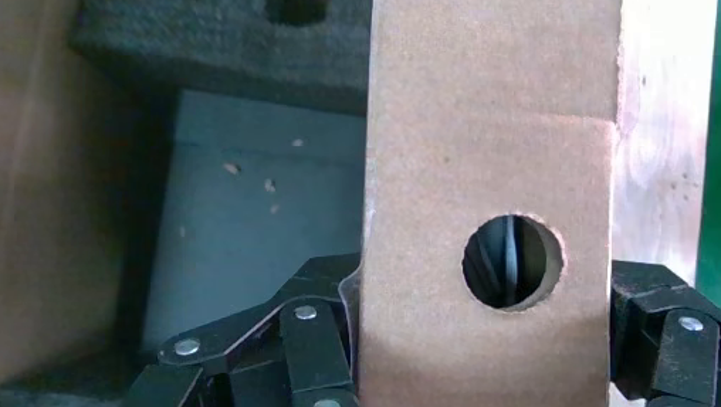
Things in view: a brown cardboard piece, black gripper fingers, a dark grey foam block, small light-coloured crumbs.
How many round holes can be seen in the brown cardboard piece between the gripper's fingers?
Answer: There is one round hole in the cardboard piece.
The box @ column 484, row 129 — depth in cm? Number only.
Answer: 12.1
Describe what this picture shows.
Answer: A black robotic gripper has its fingers on either side of a brown cardboard piece, next to an open container with a grey floor, some small crumbs and dark foam.
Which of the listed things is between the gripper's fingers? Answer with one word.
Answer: cardboard
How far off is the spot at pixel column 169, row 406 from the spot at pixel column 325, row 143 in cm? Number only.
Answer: 39.3
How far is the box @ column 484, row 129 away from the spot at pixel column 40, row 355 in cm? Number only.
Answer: 39.4
